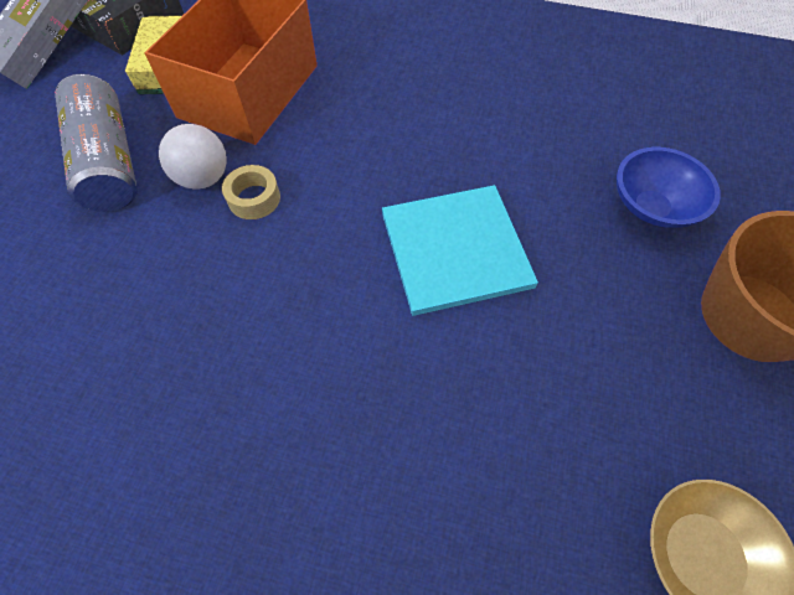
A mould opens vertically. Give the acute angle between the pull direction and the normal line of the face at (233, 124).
90 deg

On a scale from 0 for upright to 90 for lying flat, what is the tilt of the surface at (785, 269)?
15 deg

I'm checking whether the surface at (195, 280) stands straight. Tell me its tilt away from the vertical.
90 deg

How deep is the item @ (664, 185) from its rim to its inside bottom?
2.8 cm

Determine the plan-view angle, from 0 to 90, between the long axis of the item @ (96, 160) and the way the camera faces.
22 deg

